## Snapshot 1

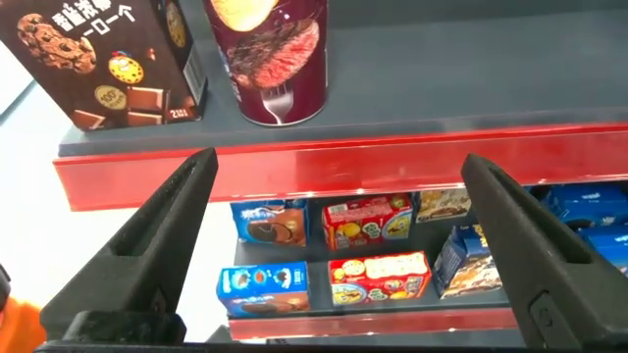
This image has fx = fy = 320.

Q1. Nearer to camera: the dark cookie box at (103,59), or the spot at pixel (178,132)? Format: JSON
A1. {"value": "dark cookie box at (103,59)"}

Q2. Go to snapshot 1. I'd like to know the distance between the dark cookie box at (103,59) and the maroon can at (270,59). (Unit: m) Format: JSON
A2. {"value_m": 0.098}

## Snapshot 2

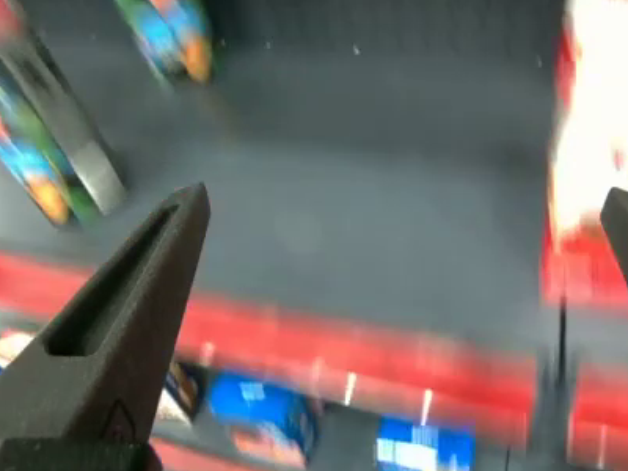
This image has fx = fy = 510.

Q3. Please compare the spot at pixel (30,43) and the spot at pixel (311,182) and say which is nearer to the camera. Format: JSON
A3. {"value": "spot at pixel (30,43)"}

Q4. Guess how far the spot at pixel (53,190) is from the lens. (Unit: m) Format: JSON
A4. {"value_m": 0.381}

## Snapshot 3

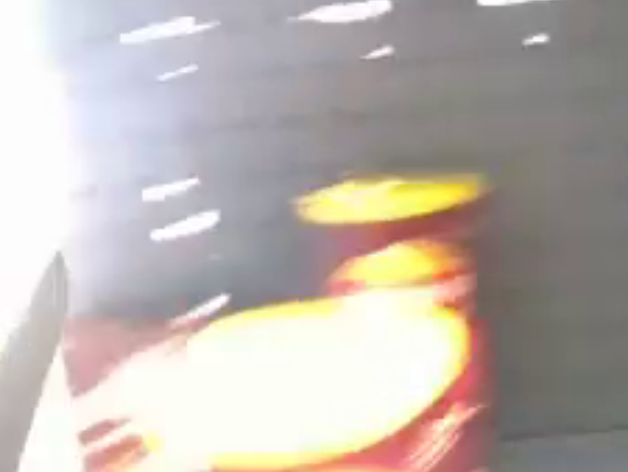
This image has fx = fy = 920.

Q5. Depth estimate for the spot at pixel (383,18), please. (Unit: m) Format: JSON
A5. {"value_m": 0.476}

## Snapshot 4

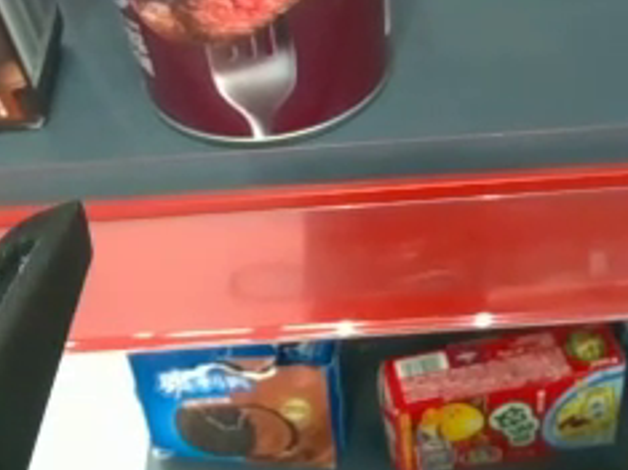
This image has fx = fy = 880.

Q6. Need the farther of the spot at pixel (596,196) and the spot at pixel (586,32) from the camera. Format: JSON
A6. {"value": "spot at pixel (586,32)"}

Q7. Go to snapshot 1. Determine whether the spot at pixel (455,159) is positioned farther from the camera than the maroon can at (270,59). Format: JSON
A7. {"value": true}

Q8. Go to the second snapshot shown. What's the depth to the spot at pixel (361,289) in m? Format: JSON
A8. {"value_m": 0.317}

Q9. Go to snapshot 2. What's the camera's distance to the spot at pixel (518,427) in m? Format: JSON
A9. {"value_m": 0.271}

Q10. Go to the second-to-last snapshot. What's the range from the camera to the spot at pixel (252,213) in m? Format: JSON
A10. {"value_m": 0.482}

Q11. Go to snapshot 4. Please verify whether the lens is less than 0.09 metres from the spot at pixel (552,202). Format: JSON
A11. {"value": false}

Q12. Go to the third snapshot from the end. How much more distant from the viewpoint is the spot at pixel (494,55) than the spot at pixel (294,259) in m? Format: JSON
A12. {"value_m": 0.119}

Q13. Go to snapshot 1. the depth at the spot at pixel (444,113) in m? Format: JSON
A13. {"value_m": 0.211}

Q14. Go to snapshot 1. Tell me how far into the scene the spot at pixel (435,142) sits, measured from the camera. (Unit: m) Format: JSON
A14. {"value_m": 0.207}

